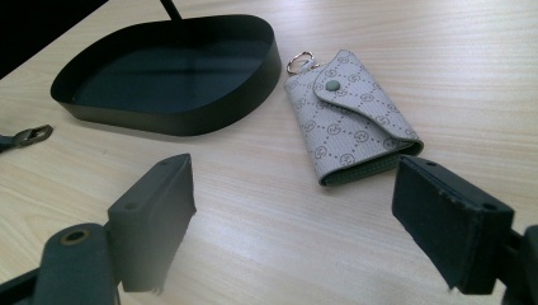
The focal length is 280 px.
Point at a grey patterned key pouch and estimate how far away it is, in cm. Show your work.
Location: (359, 134)
Edge pixels: (303, 130), (388, 99)
Span in the image = √((388 − 303)² + (130 − 99)²) = 90 px
Physical span ≈ 6.0 cm
Depth = focal length × physical span ÷ span in the image = 280 × 6.0 ÷ 90 = 18.7 cm
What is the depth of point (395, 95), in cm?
21.2
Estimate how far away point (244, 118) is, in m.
0.243
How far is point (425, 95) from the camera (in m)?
0.204
